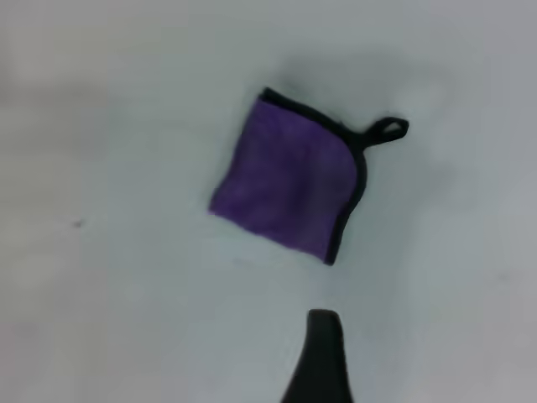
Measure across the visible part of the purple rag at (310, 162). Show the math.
True size ≈ 11.3 cm
Edge pixels: (275, 241), (330, 118)
Size in the image = sqrt((330 - 275)^2 + (241 - 118)^2) = 135 px
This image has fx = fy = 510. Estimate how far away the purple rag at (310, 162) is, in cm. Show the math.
Distance = focal length * true size / size in the image = 510 * 11.3 / 135 = 42.7 cm
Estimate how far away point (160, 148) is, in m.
0.427
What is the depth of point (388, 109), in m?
0.421
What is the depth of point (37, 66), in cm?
41.2
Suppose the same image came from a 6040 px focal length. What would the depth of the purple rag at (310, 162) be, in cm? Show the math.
Distance = focal length * true size / size in the image = 6040 * 11.3 / 135 = 505.6 cm
